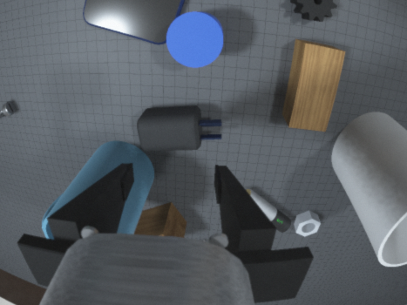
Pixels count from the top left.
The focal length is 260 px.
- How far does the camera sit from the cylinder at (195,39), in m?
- approximately 0.142 m
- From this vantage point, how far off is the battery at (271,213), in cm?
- approximately 24.7 cm
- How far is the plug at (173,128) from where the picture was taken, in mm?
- approximately 187 mm
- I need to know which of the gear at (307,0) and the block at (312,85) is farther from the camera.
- the block
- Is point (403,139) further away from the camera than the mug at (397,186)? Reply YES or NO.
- YES
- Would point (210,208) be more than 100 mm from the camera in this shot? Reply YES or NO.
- YES
